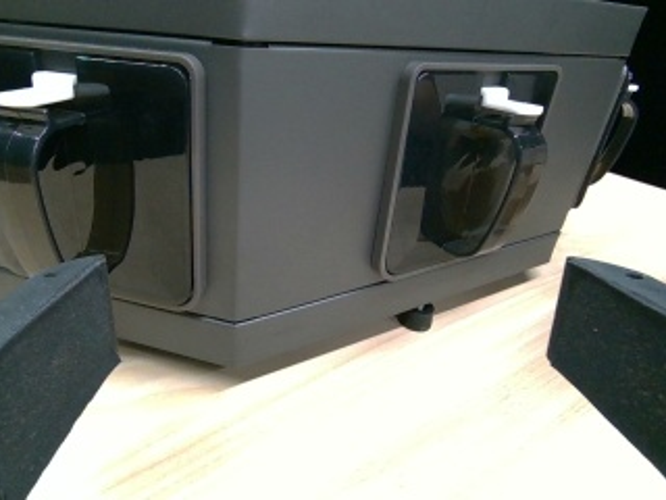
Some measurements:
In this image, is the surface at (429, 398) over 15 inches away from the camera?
No.
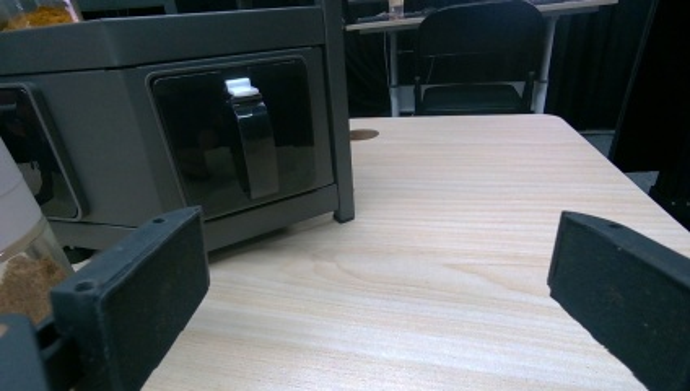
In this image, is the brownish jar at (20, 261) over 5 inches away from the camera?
Yes.
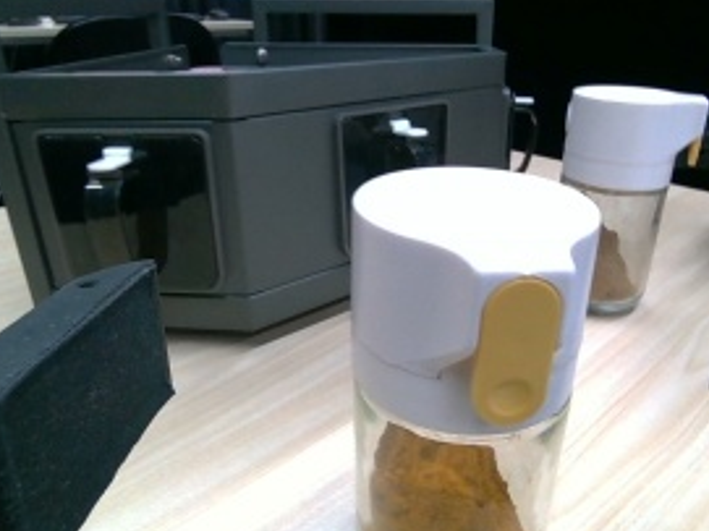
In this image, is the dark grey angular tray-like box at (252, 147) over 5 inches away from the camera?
Yes.
